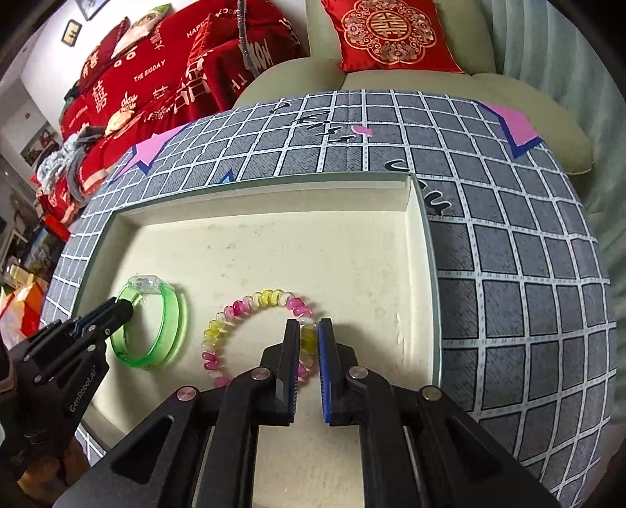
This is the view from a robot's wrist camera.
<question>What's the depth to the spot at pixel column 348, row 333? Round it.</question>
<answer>0.13 m from the camera.</answer>
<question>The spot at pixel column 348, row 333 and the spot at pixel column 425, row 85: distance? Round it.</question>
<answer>Around 0.67 m.</answer>
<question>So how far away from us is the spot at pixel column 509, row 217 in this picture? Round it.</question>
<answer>That's 0.14 m.</answer>
